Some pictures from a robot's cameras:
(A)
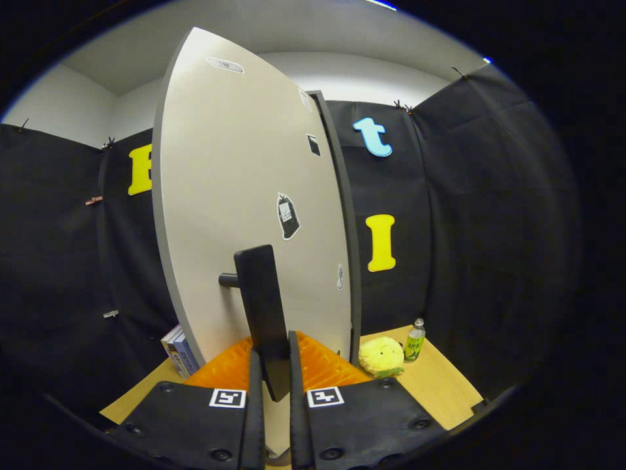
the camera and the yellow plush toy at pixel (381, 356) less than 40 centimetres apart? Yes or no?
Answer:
no
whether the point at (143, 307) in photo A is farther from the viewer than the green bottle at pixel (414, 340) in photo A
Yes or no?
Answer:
yes
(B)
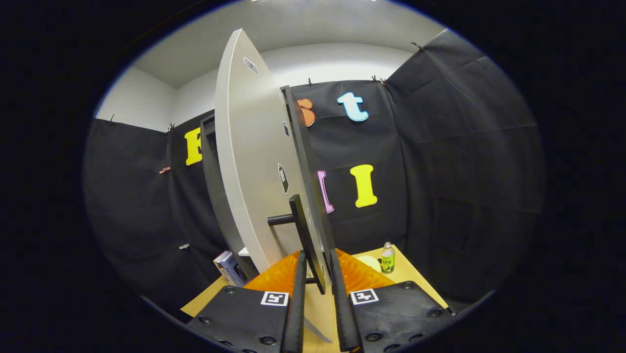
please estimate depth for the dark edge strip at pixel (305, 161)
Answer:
44.4 centimetres
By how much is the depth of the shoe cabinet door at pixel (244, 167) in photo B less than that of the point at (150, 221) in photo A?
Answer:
64.1 centimetres
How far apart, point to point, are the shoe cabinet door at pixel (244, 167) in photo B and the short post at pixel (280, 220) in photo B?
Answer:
6.1 centimetres
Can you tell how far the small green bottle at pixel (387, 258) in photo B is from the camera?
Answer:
57.2 centimetres
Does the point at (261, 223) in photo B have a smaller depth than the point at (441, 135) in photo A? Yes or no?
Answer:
yes
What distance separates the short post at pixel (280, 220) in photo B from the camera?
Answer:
13.7 centimetres
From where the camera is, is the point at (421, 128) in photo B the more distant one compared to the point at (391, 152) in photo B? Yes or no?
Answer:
no
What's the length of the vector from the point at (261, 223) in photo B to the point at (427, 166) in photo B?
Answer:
99.8 centimetres
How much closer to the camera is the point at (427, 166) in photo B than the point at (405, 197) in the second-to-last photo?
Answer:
20.1 centimetres
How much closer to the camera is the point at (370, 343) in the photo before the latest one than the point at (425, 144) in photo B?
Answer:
12.5 centimetres
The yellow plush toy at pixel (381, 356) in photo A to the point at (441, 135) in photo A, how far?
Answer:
117.3 centimetres
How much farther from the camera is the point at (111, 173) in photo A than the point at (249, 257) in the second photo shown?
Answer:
14.7 centimetres
